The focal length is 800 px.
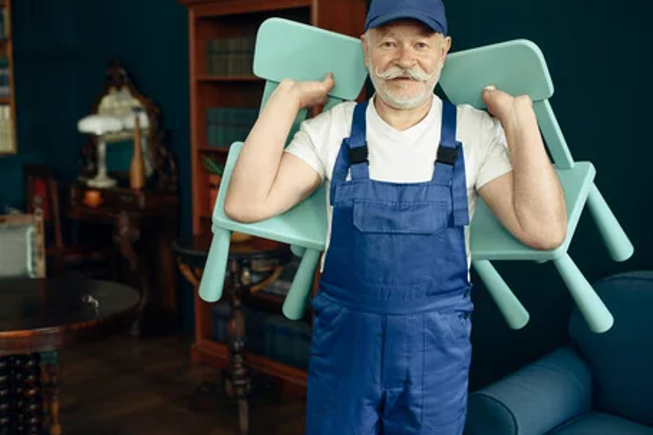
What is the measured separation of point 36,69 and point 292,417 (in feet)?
11.5

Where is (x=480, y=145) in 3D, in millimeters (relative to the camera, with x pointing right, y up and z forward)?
(334, 156, 1743)

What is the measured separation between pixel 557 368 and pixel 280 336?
1.75 meters

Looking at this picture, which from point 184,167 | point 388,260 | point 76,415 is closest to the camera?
point 388,260

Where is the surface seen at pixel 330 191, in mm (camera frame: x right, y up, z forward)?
(9, 56, 1736)

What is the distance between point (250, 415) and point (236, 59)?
5.71ft

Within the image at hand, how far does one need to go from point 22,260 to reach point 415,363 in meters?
2.30

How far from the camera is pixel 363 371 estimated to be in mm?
1711

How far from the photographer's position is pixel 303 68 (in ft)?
5.98

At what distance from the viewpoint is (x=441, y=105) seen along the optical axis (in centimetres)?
179

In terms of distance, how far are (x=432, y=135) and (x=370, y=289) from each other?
36 cm

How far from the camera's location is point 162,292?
5.01 metres

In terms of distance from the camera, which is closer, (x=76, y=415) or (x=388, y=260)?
(x=388, y=260)

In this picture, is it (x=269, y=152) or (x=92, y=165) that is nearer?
(x=269, y=152)

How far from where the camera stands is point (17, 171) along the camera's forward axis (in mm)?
5755

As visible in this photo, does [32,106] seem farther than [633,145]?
Yes

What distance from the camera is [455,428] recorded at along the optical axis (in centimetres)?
177

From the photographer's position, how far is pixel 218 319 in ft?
14.2

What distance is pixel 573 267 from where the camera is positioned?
67.1 inches

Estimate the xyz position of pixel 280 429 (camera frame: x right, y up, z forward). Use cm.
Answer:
(-20, -92, 349)

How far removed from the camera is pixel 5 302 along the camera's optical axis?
279 centimetres

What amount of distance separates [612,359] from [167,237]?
298 centimetres

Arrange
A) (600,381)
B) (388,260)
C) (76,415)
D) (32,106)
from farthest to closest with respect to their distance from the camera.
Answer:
(32,106) → (76,415) → (600,381) → (388,260)
